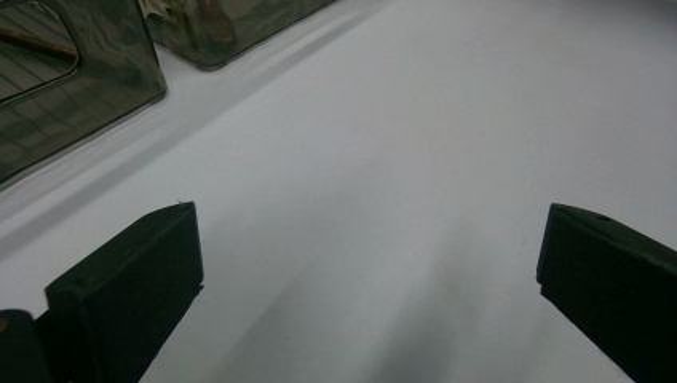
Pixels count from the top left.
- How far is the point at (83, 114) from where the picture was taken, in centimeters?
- Roughly 15.4 cm
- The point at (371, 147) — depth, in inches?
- Roughly 6.8 in
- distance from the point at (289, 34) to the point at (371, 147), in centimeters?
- Roughly 11.4 cm
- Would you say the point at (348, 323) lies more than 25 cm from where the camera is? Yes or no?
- No
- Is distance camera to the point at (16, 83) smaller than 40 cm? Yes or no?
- Yes
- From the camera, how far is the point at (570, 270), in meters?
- Roughly 0.076 m
